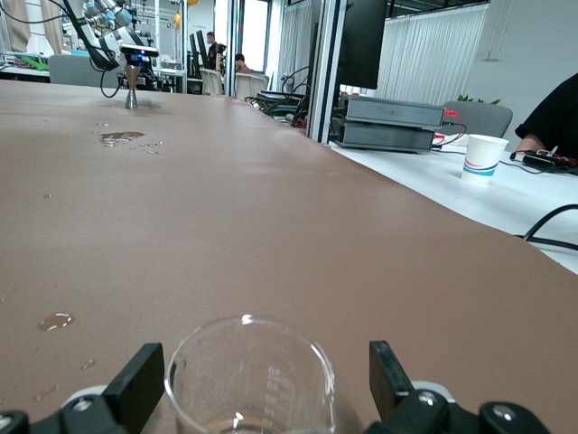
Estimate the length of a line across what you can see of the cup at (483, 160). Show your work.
Actual size ≈ 5.8 cm
Endpoints: (465, 157), (497, 163)
Size in the image = √((497 − 465)² + (163 − 157)²) = 33 px
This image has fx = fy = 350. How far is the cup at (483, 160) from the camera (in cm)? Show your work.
Depth = focal length × actual size / size in the image = 350 × 5.8 / 33 = 61.5 cm
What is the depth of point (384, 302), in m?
0.25
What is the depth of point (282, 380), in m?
0.17
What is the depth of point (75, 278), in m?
0.24
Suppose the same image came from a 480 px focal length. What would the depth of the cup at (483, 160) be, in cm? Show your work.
Depth = focal length × actual size / size in the image = 480 × 5.8 / 33 = 84.4 cm
